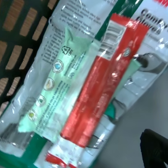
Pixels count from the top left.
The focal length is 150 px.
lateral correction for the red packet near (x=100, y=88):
right
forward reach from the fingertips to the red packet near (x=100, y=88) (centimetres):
4.6
